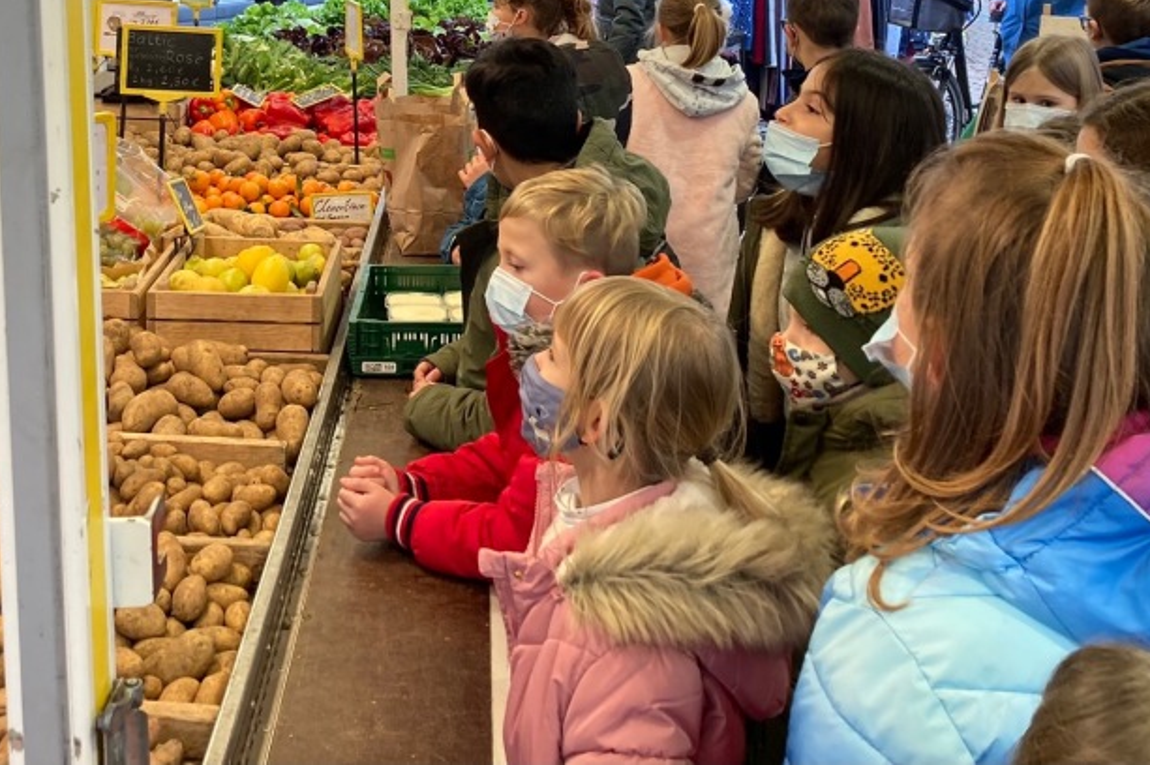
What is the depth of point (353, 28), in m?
5.699
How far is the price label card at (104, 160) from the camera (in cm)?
304.7
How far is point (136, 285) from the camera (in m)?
3.848
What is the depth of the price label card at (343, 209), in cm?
509.0
